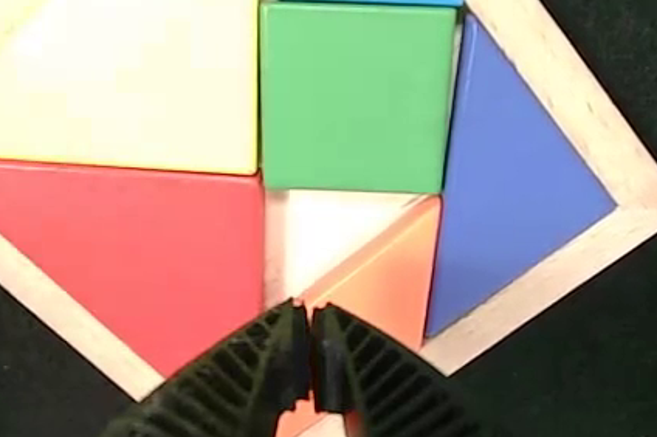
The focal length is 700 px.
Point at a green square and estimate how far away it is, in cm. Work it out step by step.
Location: (355, 78)
Edge pixels: (261, 94), (450, 100)
Size in pixels = √((450 - 261)² + (100 - 94)²) = 189 px
Real size ≈ 3.6 cm
Depth = focal length × real size / size in pixels = 700 × 3.6 / 189 = 13.3 cm
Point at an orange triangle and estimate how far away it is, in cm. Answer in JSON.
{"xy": [383, 281], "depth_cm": 14.7}
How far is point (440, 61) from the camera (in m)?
0.129
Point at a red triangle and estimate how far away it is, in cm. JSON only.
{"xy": [155, 250], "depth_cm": 14.9}
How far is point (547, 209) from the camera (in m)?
0.141
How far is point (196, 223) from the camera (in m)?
0.147
